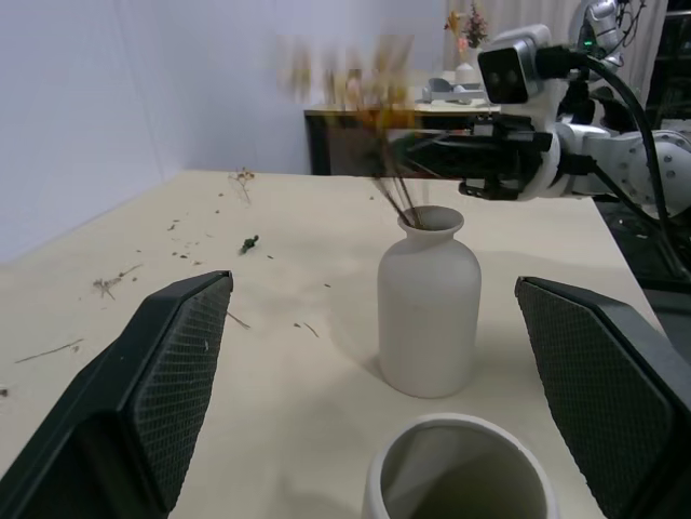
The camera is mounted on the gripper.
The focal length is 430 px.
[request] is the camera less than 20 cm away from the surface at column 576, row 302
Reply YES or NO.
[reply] YES.
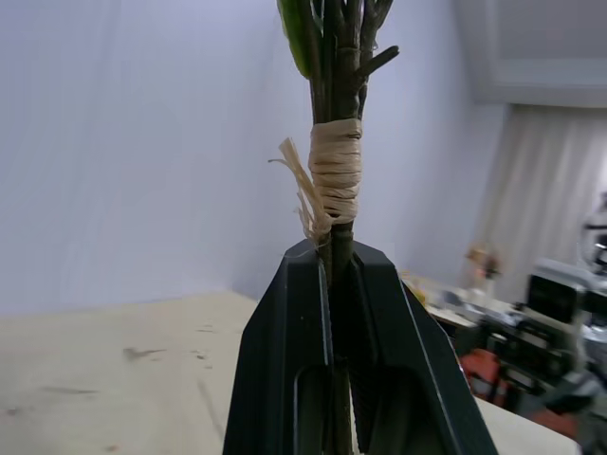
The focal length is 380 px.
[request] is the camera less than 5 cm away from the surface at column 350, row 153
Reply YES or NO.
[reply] NO.
